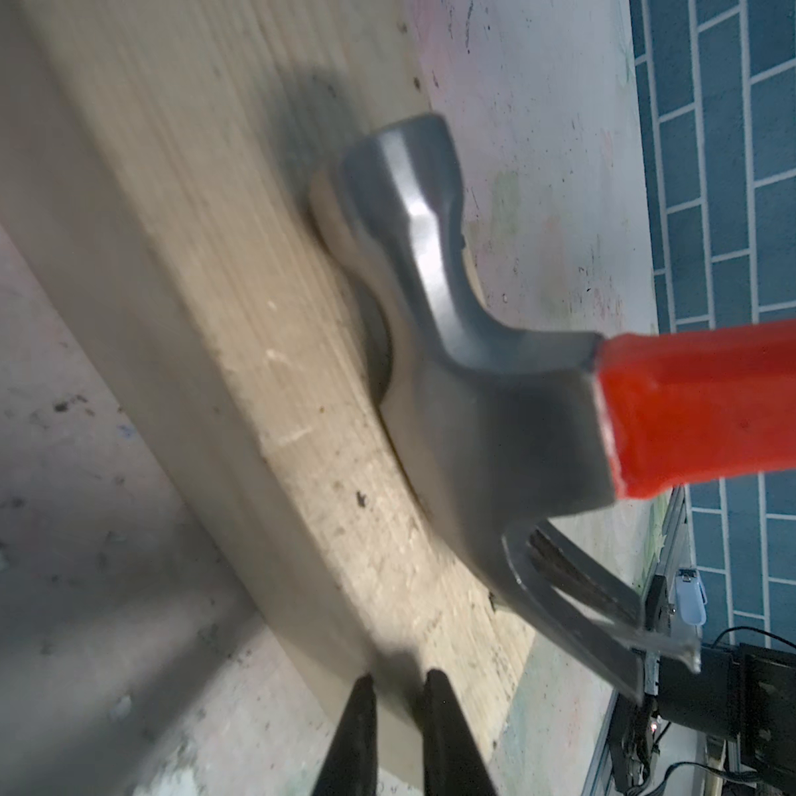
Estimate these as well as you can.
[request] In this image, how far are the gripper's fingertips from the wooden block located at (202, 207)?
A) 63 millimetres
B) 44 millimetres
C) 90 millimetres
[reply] C
